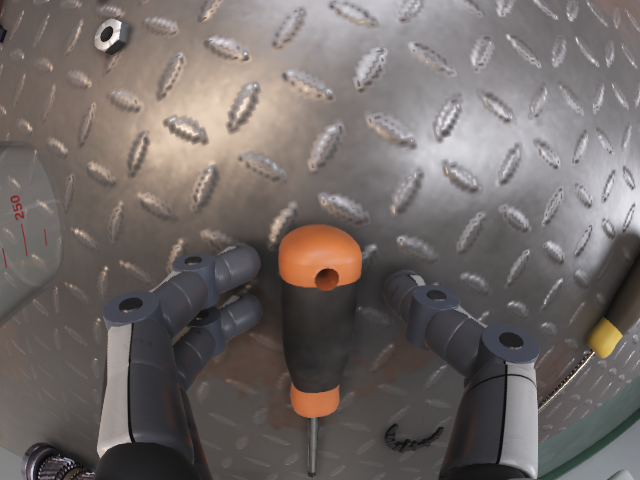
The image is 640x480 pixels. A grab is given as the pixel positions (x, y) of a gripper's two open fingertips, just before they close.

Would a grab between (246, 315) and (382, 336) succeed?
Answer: Yes

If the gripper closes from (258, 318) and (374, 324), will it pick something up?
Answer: Yes

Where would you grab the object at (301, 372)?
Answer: [[261, 322], [371, 324]]

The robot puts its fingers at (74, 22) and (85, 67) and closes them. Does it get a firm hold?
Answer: No

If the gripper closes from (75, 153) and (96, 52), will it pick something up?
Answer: No

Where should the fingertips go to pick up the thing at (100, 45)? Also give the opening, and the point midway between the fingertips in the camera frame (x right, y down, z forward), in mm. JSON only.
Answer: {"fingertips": [[95, 72], [134, 4]], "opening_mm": 40, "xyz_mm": [-103, -102, 100]}

